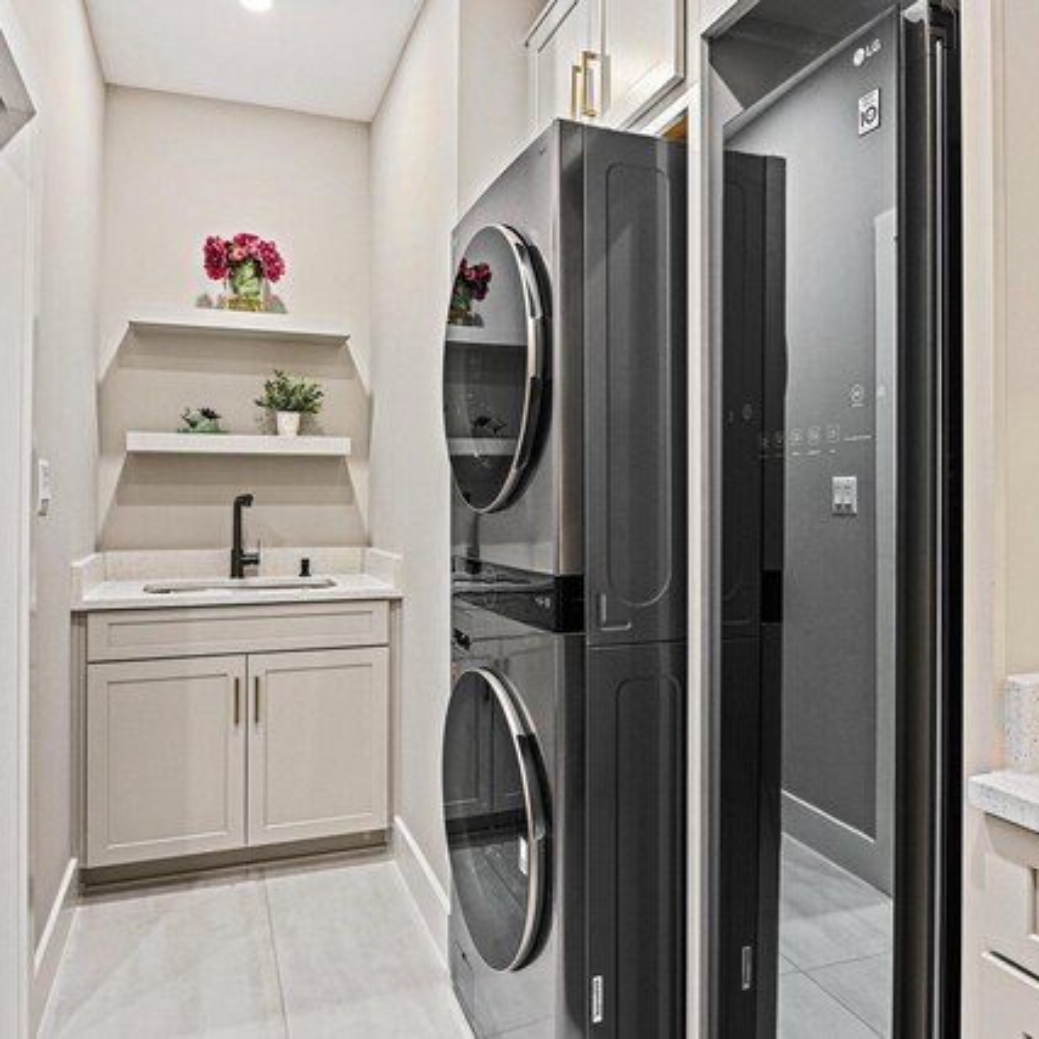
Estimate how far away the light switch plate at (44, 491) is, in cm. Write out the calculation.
Edge pixels: (44, 458), (43, 517)
Physical size ≈ 13.4 cm
Size in the image = sqrt((44 - 43)^2 + (517 - 458)^2) = 59 px
Focal length ≈ 880 px
Distance from the camera = focal length * physical size / size in the image = 880 * 13.4 / 59 = 199.9 cm
